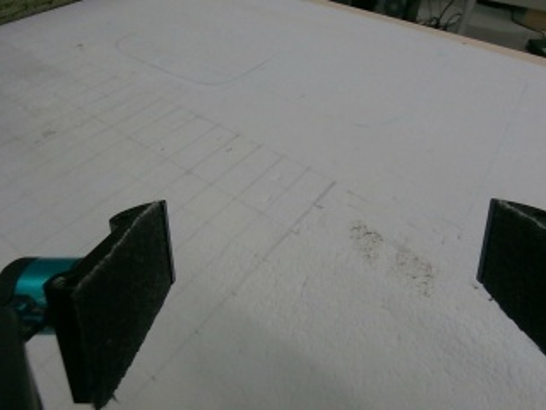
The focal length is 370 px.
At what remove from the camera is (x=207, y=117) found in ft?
0.904

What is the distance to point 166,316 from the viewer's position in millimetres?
166

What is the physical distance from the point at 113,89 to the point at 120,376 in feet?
0.914

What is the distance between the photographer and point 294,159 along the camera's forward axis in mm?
242

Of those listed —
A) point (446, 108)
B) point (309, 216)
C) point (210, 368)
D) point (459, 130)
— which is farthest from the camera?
point (446, 108)

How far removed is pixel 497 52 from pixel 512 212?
0.361 m

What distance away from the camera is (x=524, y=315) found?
0.259 feet

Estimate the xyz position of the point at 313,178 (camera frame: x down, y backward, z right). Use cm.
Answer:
(-1.6, -22.9, 2.5)

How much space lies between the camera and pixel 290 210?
210 millimetres

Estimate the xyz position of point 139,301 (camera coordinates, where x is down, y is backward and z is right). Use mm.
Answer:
(21, -82, -29)

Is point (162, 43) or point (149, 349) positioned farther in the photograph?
point (162, 43)

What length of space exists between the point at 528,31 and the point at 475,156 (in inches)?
92.53

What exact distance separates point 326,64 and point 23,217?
26.4 cm

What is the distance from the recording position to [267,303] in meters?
0.171

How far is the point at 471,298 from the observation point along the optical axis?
172mm

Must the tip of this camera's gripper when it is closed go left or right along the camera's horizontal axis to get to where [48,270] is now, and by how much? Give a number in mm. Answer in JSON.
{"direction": "left", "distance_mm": 57}

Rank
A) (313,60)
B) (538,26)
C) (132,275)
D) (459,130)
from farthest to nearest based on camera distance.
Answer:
(538,26) > (313,60) > (459,130) > (132,275)

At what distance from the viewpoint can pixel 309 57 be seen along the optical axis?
1.130 feet

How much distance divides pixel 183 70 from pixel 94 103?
80 millimetres

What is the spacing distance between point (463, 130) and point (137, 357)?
0.829 ft

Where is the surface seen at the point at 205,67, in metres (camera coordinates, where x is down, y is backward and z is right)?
(-0.121, -0.329, -0.059)

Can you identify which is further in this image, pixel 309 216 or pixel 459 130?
pixel 459 130

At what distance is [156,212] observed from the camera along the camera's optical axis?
0.309 ft

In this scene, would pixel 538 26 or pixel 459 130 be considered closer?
pixel 459 130

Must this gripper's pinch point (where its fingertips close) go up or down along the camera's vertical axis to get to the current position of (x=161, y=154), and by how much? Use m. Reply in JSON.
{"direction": "up", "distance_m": 0.039}

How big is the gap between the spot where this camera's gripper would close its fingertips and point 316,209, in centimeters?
10.1

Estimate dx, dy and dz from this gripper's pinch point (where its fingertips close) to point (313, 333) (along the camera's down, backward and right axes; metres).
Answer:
(0.050, -0.049, 0.005)
